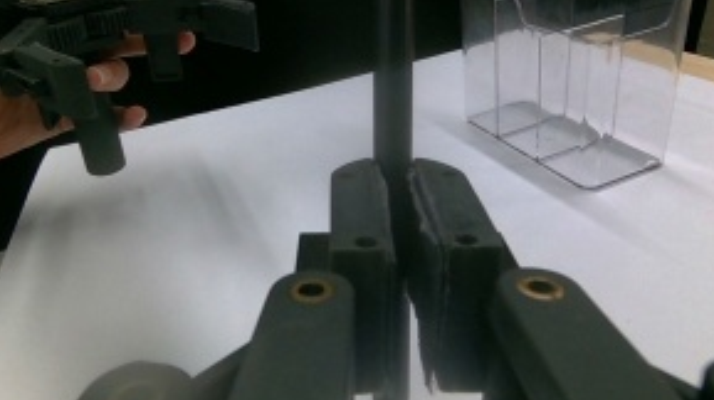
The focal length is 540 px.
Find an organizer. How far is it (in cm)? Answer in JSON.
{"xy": [574, 33], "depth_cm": 26.4}
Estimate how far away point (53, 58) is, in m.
0.199
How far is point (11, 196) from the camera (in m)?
1.414
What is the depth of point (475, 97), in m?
0.368
